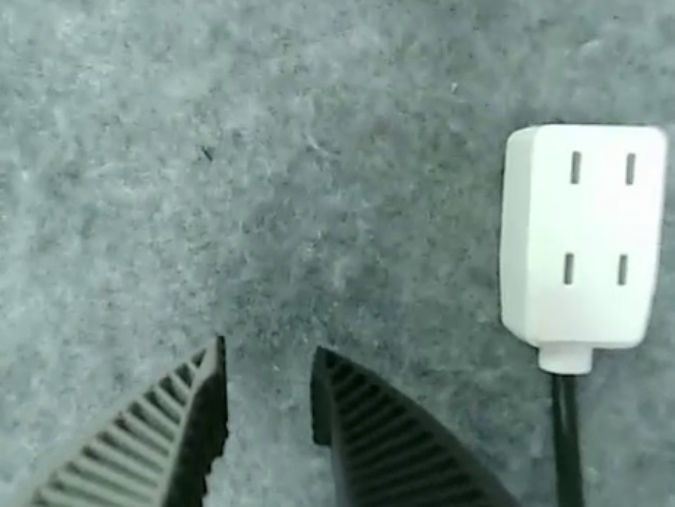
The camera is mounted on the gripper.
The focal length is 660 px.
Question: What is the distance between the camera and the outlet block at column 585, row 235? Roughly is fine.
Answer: It's about 13 centimeters away.

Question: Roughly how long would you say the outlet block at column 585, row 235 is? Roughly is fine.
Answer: I'd put the outlet block at column 585, row 235 at 4 centimeters.

